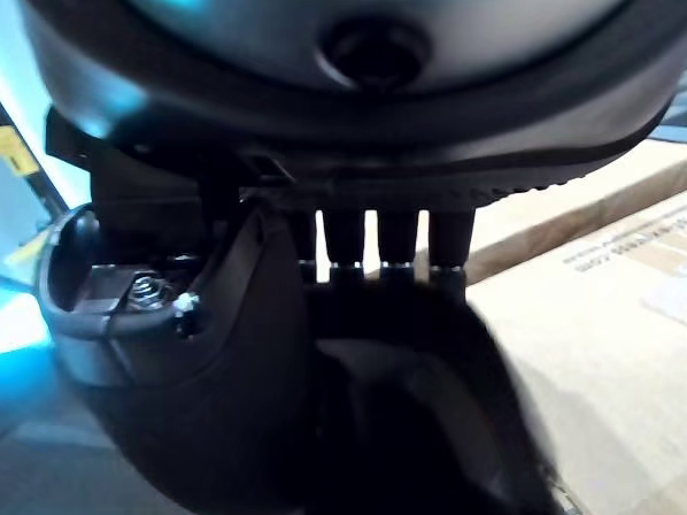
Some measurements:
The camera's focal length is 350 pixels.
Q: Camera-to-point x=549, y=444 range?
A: 8.5cm
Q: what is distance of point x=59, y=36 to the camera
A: 4.3cm
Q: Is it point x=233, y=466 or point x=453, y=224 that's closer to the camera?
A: Point x=233, y=466
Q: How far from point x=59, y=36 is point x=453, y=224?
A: 10.1cm
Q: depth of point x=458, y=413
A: 9.6cm
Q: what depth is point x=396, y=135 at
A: 5.2cm
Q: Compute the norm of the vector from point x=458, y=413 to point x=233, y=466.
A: 6.1cm
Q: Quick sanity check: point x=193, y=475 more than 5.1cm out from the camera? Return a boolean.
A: True
